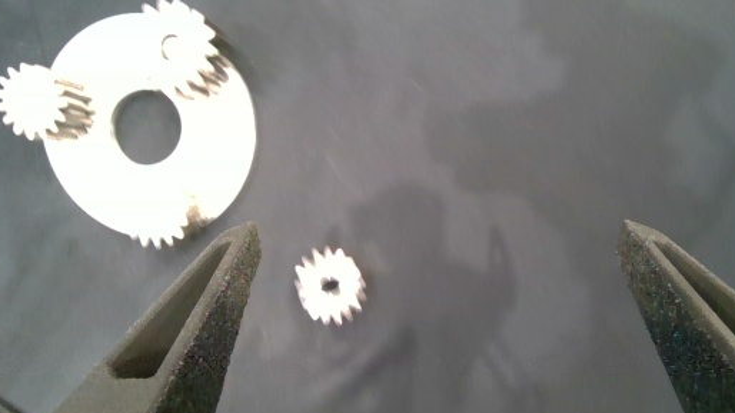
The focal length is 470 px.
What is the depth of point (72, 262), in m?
0.319
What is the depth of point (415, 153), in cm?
30.1
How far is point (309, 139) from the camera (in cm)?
30.3
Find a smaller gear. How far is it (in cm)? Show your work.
Pixel: (329, 280)
Edge pixels: (313, 252), (345, 317)
Apparent size = √((345 − 313)² + (317 − 252)²) = 72 px
Real size ≈ 4.6 cm
Distance from the camera = focal length × real size / apparent size = 470 × 4.6 / 72 = 30.0 cm
